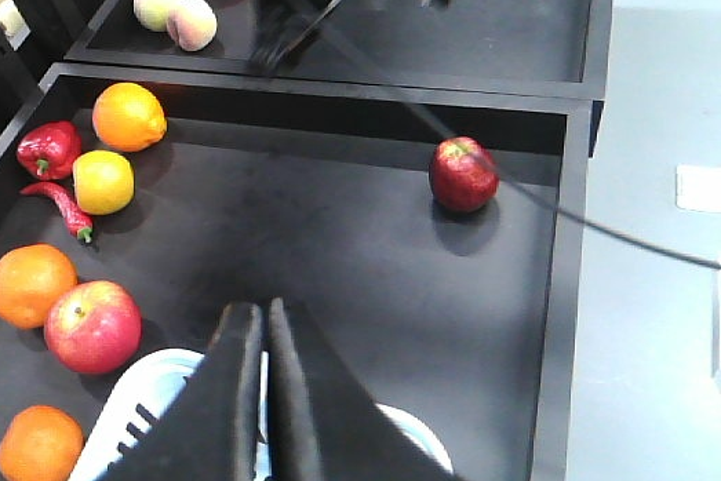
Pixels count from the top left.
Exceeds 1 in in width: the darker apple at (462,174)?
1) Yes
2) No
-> 1
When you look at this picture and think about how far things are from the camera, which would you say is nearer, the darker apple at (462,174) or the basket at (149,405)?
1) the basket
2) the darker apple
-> 1
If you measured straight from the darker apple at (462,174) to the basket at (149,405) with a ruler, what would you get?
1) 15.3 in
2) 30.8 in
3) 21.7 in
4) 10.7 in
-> 1
